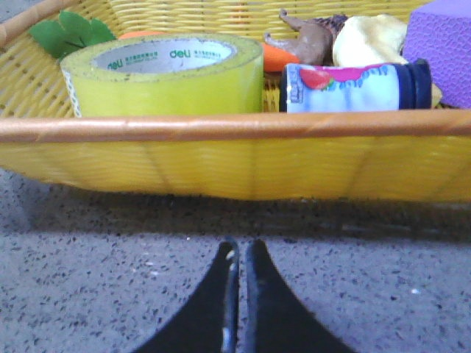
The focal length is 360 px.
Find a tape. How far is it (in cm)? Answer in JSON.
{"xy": [165, 77], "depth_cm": 16.8}
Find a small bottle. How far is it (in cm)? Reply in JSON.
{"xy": [353, 87], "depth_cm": 20.1}
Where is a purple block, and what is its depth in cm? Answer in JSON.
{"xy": [446, 37], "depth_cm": 24.3}
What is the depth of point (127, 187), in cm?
18.2
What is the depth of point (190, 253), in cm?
17.1
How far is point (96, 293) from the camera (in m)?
0.155
